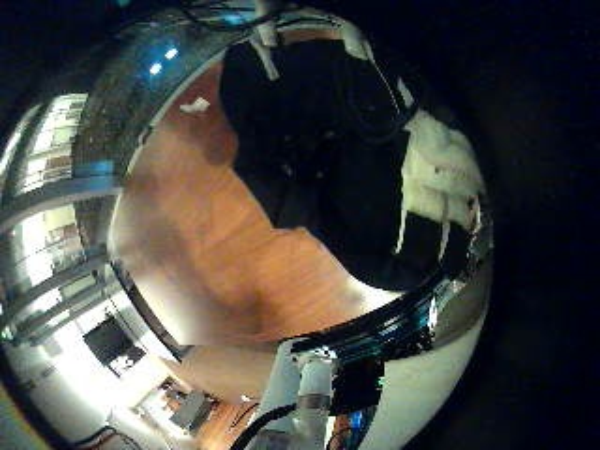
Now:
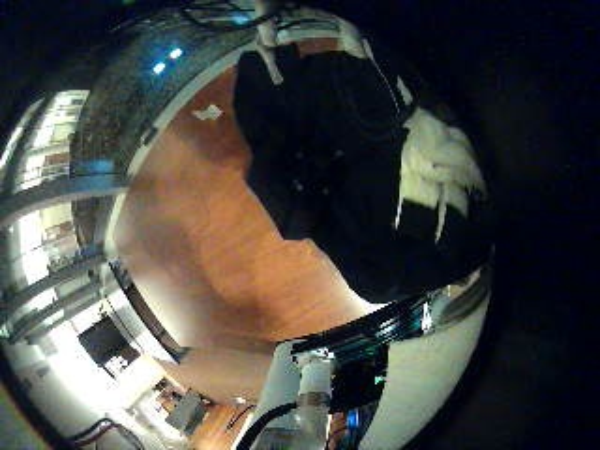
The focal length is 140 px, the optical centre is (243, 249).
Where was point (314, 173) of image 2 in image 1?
[304, 158]
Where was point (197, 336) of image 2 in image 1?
[198, 335]
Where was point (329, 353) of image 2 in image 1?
[330, 352]
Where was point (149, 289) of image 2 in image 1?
[149, 289]
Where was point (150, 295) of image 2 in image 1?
[151, 294]
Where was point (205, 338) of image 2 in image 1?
[206, 336]
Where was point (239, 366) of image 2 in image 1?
[244, 365]
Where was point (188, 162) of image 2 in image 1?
[180, 157]
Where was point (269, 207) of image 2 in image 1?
[260, 196]
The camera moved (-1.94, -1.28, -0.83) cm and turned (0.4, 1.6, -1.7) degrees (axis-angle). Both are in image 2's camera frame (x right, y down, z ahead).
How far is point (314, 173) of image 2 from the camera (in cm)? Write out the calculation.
Same point in image 1: (304, 158)
Lens distortion: too large to triangulate
Depth by eye ≈ 17.7 cm
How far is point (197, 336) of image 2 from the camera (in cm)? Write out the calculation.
Same point in image 1: (198, 335)
Lens distortion: too large to triangulate
Depth by eye ≈ 43.7 cm
